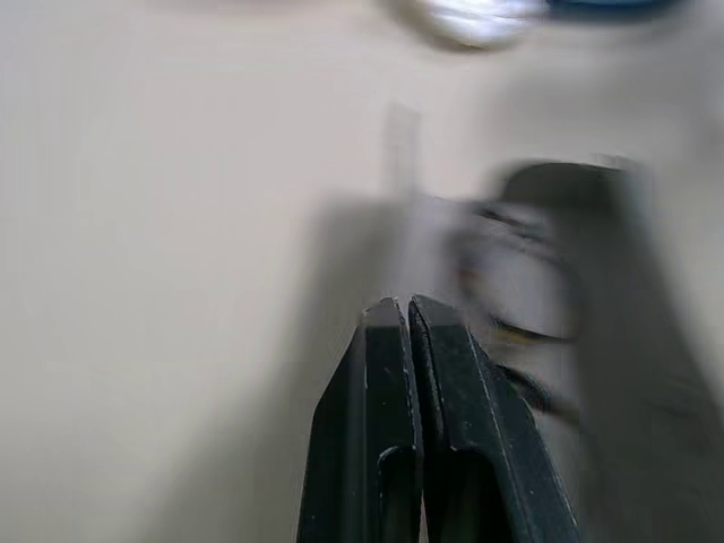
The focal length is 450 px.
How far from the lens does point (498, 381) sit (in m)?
0.068

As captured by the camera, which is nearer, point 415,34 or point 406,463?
point 406,463

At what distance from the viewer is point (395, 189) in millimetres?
199

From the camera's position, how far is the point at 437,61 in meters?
0.254

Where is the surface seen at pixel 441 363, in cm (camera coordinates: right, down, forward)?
(1.2, 1.4, 6.8)

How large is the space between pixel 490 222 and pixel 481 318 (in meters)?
0.044

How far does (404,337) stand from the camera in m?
0.076

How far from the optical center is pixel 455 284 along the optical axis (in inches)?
6.26

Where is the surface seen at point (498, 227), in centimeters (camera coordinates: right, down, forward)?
(5.3, -1.7, 17.3)

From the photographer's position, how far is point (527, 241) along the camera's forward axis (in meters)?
0.170

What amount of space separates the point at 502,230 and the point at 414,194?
4.3 cm

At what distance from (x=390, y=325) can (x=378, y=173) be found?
0.139 metres

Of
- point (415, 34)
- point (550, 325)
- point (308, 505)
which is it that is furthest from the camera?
point (415, 34)

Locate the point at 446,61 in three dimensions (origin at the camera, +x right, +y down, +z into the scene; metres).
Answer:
(0.048, -0.121, 0.254)

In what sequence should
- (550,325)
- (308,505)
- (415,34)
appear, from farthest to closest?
(415,34), (550,325), (308,505)

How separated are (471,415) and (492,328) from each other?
9.1cm

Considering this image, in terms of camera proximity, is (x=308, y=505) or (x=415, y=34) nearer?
(x=308, y=505)

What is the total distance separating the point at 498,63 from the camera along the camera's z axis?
0.826 ft

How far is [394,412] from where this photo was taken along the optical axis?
0.062 meters

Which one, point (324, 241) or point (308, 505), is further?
point (324, 241)

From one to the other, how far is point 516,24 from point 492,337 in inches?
8.72

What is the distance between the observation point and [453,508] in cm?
6.1

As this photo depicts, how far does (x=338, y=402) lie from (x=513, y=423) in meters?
0.025
